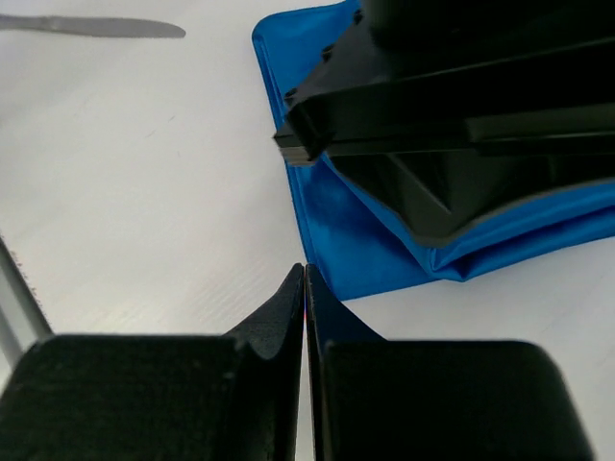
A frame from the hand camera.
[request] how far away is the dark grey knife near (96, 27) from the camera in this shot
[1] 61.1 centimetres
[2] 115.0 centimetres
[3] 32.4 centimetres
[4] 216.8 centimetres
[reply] [3]
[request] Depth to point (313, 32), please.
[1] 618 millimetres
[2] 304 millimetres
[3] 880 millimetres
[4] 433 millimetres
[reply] [2]
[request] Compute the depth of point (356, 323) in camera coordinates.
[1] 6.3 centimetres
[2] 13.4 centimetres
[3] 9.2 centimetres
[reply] [3]
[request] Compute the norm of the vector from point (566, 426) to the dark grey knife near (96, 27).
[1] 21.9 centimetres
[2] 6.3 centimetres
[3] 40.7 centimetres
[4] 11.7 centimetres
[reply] [3]
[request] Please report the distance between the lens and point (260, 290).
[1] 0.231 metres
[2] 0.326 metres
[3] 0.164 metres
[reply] [1]
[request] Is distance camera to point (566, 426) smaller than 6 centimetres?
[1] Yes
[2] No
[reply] [1]
